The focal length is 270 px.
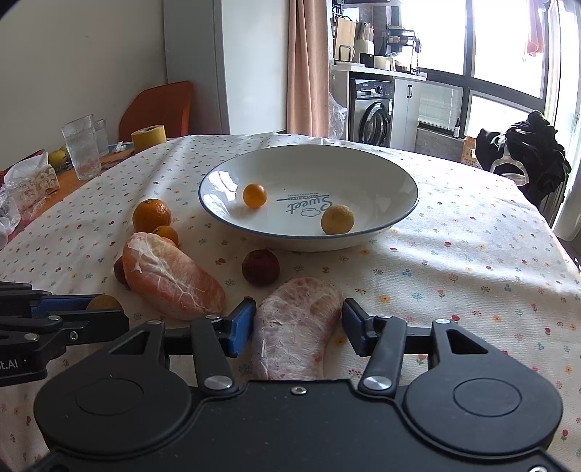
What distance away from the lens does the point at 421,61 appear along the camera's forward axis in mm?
2098

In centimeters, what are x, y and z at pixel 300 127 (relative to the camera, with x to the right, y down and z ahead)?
(1.0, -53.9, 122.2)

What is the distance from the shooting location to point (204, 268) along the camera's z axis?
0.657 ft

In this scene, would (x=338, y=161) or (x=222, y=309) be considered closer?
(x=222, y=309)

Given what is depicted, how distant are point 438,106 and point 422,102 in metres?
0.18

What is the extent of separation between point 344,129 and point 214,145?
4.009 feet

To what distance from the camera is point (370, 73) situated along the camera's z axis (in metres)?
1.51

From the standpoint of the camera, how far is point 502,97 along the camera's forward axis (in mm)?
1690

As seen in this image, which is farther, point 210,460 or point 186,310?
point 186,310

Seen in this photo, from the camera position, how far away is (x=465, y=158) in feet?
6.35

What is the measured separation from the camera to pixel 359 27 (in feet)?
6.34

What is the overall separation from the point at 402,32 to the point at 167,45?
7.394 feet

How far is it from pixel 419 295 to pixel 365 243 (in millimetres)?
68

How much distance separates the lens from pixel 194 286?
15.7 centimetres

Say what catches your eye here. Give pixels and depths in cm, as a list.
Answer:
- peeled segment (296,322): 12.6 cm
- bowl (399,174): 26.4 cm

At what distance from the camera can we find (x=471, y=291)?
0.562ft

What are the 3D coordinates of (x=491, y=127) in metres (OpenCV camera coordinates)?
(1.863, -1.087, 1.957)

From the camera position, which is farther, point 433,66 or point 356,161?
point 433,66
